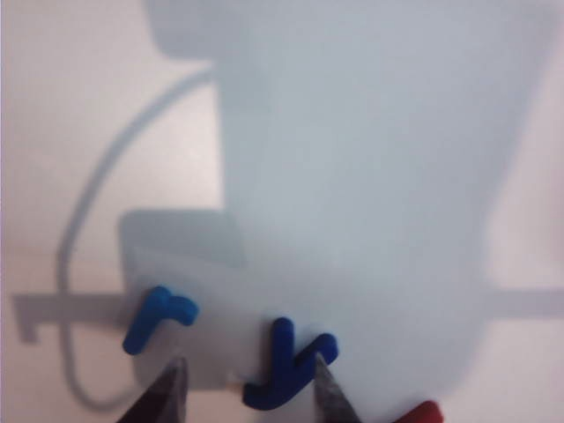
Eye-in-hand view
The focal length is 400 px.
Depth comparison of the spot at <215, 73> and the spot at <113, 397>: the farther is the spot at <113, 397>.
Relative to the camera, the spot at <441, 340> sits at a depth of 13.5 cm.
The spot at <488, 48> has a depth from the camera of 11.0 cm.
From the spot at <441, 340> to the spot at <309, 205> it is 6.6 cm.
Straight-line distance, the spot at <463, 291> to the spot at <324, 367>: 6.4 cm.
The spot at <309, 205> appears at a camera distance of 12.1 cm.
Checking the spot at <324, 367> against the spot at <463, 291>, the one with less depth is the spot at <324, 367>.
